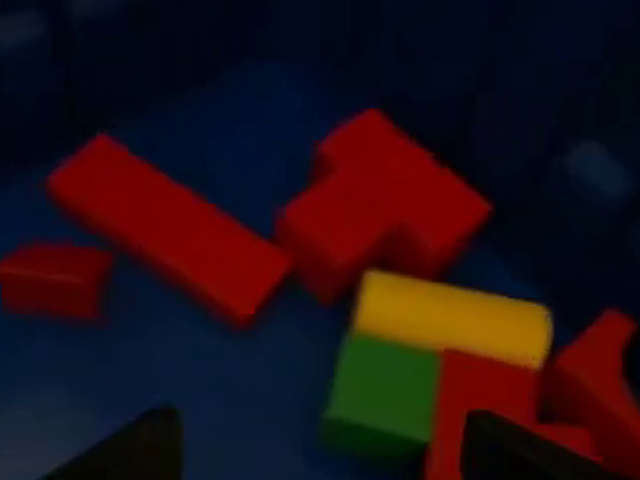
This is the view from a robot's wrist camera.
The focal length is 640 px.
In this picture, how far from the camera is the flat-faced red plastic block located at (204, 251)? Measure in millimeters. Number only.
222
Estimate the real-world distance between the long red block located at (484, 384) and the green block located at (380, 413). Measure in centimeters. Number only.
3.3
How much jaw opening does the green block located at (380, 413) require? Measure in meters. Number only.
0.030
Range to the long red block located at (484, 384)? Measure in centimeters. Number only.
18.9
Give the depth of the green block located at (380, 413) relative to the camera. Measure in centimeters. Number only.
18.7
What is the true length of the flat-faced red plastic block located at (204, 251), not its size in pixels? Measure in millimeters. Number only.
90
